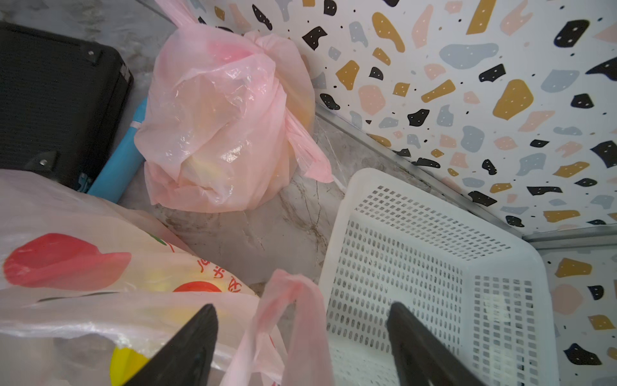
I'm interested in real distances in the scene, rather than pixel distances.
From pixel x=118, y=192 to pixel x=548, y=328 it is 0.641 m.
From where the picture was taken, pixel x=548, y=328 is about 0.315 m away.
The camera is separated from pixel x=180, y=344 by 0.071 m.
From the camera's viewpoint, the farther of pixel x=541, y=358 and pixel x=458, y=339 is pixel x=458, y=339.
The camera is separated from pixel x=394, y=43 by 0.326 m.
Seen from the camera, of pixel x=492, y=195 and pixel x=118, y=192 the further one is pixel x=492, y=195.
